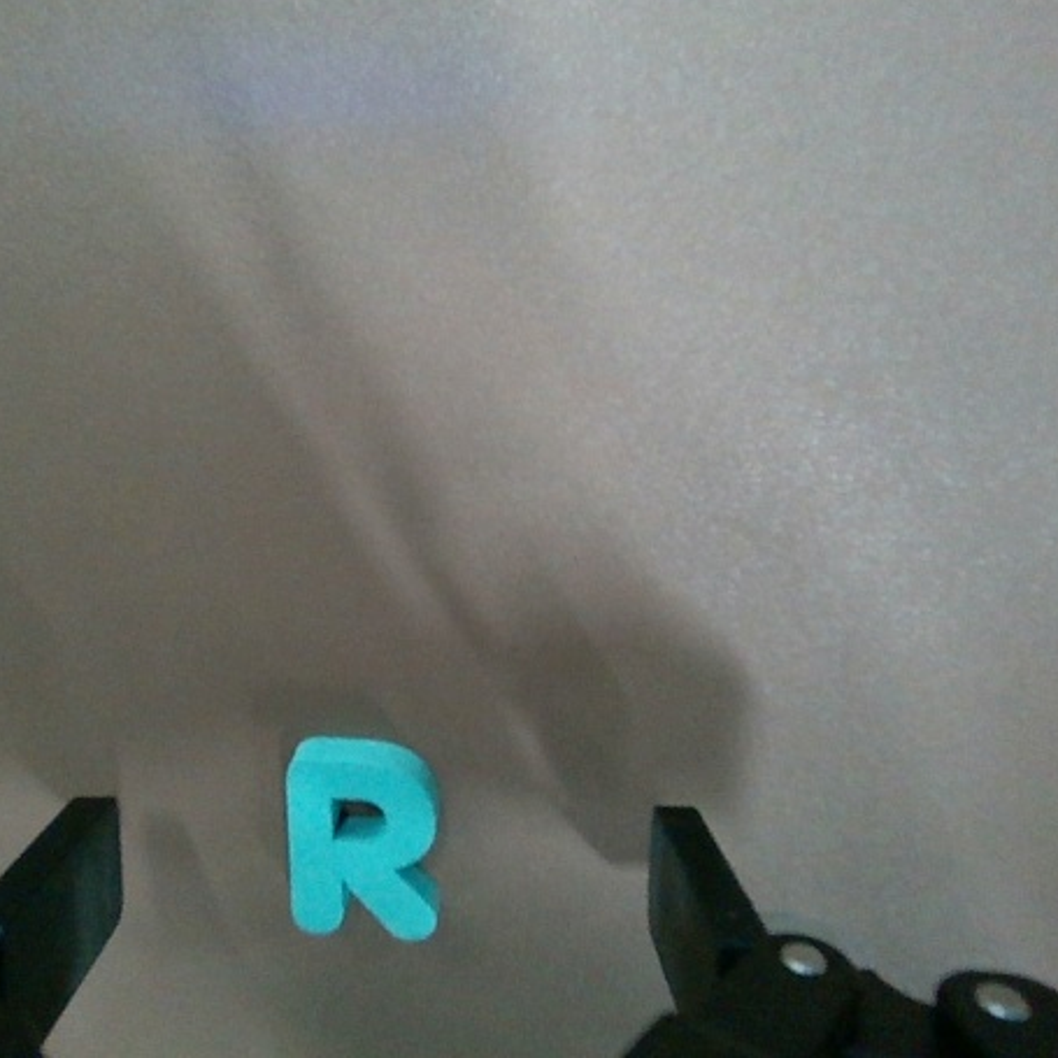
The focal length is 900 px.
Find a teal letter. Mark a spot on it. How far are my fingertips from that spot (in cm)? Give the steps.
Where the fingertips would meet: pixel (387, 850), depth ≈ 16.4 cm
Teal letter: pixel (347, 854), depth ≈ 14.7 cm
Forward = object depth - fingertip depth = 14.7 - 16.4 = -1.7 cm
Right of the fingertips ≈ -0.6 cm
Down from the fingertips ≈ -0.6 cm
Total distance = sqrt(forward^2 + right^2 + down^2) = sqrt((-1.7)^2 + (-0.6)^2 + (-0.6)^2) = 1.9 cm
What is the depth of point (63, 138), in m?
0.13
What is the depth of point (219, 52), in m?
0.13
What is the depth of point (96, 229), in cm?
13.5
